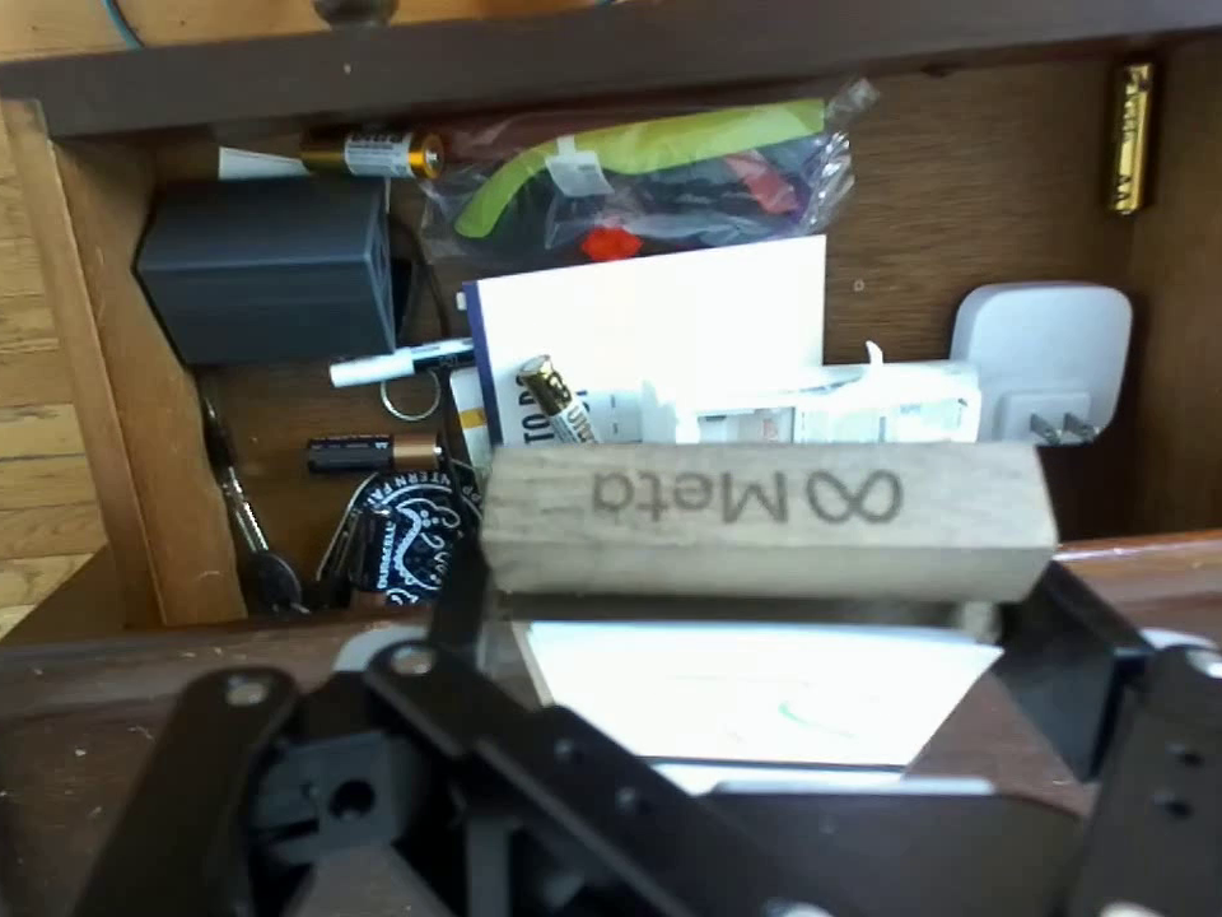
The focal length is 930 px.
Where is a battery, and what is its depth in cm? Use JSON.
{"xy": [369, 154], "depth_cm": 30.5}
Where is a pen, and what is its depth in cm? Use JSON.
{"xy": [437, 354], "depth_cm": 33.7}
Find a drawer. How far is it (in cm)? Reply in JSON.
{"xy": [975, 212], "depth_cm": 33.9}
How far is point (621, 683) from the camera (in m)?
0.164
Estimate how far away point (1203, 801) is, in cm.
8.5
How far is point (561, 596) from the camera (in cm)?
14.2
